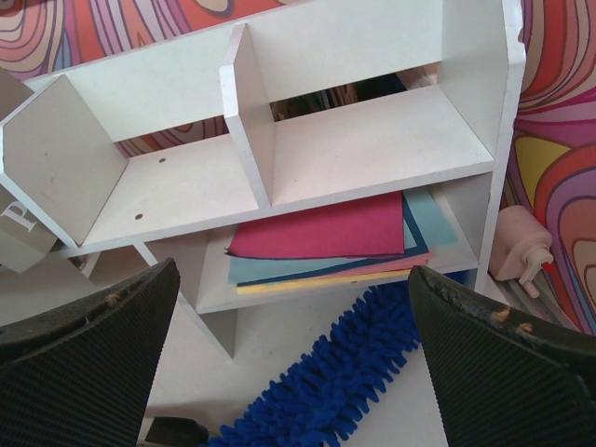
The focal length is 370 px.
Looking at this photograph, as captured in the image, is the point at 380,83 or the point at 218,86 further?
the point at 380,83

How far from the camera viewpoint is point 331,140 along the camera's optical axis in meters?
0.37

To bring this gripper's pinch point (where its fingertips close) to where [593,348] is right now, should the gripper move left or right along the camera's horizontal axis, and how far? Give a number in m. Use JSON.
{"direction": "right", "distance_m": 0.056}

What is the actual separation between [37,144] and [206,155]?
15.4 cm

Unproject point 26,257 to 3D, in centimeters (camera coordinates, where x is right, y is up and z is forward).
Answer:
(-23.3, -2.6, 31.5)

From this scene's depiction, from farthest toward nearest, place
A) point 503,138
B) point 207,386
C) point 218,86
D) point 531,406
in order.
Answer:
point 207,386
point 218,86
point 503,138
point 531,406

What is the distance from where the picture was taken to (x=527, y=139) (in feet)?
1.46

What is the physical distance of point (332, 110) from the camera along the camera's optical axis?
40.7 centimetres

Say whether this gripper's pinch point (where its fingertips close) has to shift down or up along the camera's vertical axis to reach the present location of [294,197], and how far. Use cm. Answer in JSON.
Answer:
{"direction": "up", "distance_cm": 4.3}

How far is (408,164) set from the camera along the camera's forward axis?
0.31 meters

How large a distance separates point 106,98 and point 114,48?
321 mm

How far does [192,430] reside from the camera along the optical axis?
1.270 feet

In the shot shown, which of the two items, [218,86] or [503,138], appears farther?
[218,86]

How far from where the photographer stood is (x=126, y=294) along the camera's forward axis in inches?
4.19

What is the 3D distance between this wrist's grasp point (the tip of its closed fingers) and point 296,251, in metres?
0.28

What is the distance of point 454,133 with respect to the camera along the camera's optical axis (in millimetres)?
325

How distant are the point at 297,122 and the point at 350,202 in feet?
0.40

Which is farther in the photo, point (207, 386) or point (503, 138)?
point (207, 386)

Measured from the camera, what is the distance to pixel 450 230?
0.41m

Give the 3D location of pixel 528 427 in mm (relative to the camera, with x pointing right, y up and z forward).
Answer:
(47, -41, 74)

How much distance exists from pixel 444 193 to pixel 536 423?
403mm

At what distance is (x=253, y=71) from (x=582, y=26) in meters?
0.29

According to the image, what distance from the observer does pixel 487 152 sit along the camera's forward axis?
0.30 meters

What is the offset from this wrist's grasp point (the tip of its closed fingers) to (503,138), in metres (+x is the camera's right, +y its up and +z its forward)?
(0.156, 0.084, 0.125)

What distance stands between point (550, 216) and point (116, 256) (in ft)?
2.30

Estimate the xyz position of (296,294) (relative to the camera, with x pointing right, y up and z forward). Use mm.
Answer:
(0, -74, 406)

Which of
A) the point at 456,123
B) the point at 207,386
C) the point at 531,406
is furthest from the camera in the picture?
the point at 207,386
